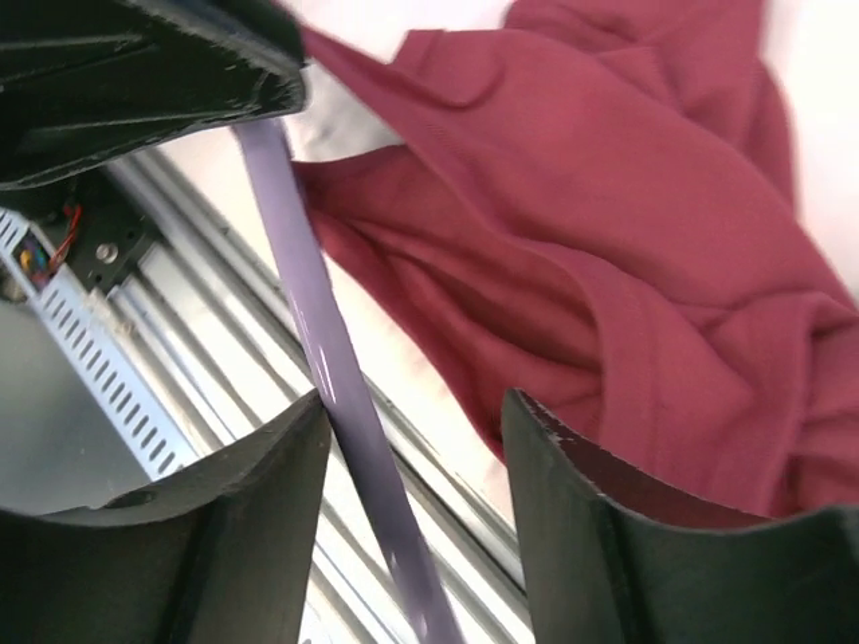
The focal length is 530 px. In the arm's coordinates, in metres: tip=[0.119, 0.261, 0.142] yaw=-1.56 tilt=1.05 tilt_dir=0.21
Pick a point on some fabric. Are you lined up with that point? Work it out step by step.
Fabric: at (580, 235)
Going straight down, the gripper lands at: (497, 400)
Gap right in the picture ≈ 0.043 m
Gap up in the picture ≈ 0.073 m
Picture right, in the arm's axes = (cos(yaw), sin(yaw)) = (cos(-1.56), sin(-1.56)) = (0.011, -1.000)
Picture up, in the arm's axes = (-sin(yaw), cos(yaw)) = (1.000, 0.011)
Move = gap right × picture right + gap up × picture up = 0.043 × (0.011, -1.000) + 0.073 × (1.000, 0.011) = (0.073, -0.042) m
New position = tip + move = (0.119, 0.261) + (0.073, -0.042) = (0.192, 0.219) m
Length of the move = √(0.073² + (-0.042)²) = 0.084 m
Lined up (within 0.02 m)? 0.084 ≥ 0.02, so no
